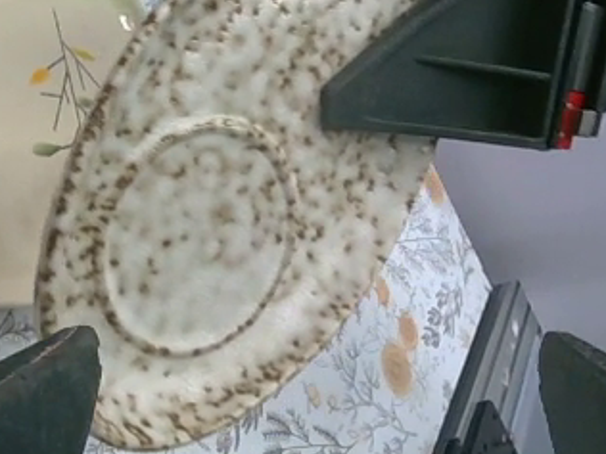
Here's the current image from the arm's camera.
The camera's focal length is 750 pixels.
<question>How much farther from the camera is the spot at pixel (66, 102) than the spot at pixel (123, 100) in metres? Return JSON.</question>
<answer>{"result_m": 0.157}</answer>
<question>Estimate depth: the spot at pixel (45, 100). [metres] Return JSON.</question>
<answer>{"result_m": 0.320}</answer>
<question>what is the distance from camera to the spot at pixel (509, 405) minus the distance to the spot at pixel (480, 100)
[metres] Return JSON.</question>
<answer>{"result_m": 0.408}</answer>
